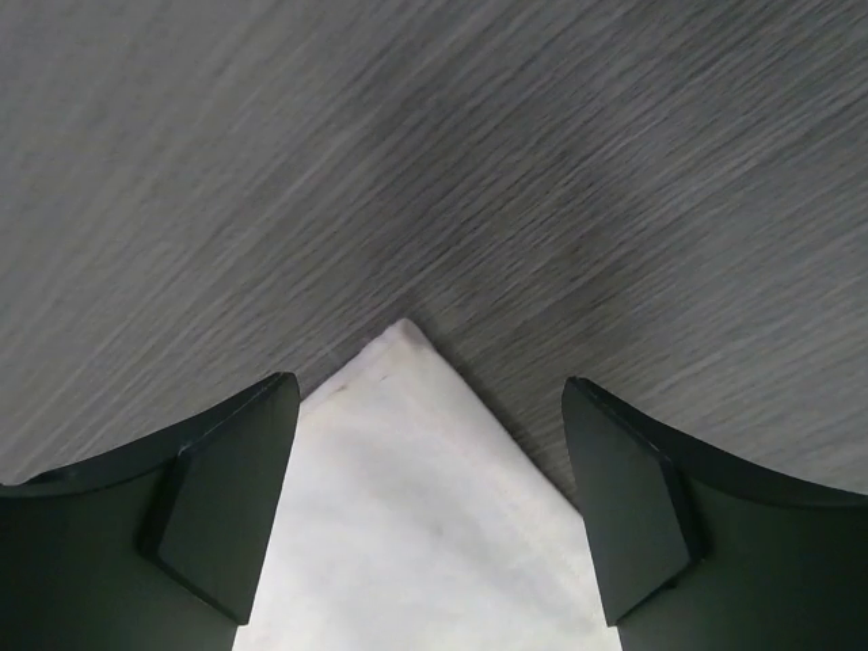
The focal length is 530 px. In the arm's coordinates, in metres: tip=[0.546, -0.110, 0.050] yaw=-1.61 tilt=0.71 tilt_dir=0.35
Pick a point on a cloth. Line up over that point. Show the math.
Cloth: at (421, 536)
Where the gripper would land: (454, 360)
Gap right in the image ≈ -0.012 m
Gap up in the image ≈ -0.071 m
Image right, in the arm's axes = (cos(yaw), sin(yaw)) = (cos(-1.61), sin(-1.61)) = (-0.039, -0.999)
Image up, in the arm's axes = (-sin(yaw), cos(yaw)) = (0.999, -0.039)
Move = gap right * image right + gap up * image up = -0.012 * (-0.039, -0.999) + (-0.071) * (0.999, -0.039) = (-0.070, 0.015) m
Goal = tip + move = (0.546, -0.110) + (-0.070, 0.015) = (0.476, -0.095) m
Length of the move = sqrt((-0.070)^2 + 0.015^2) = 0.072 m
Lined up before moving (within 0.02 m)? 0.072 >= 0.02, so no
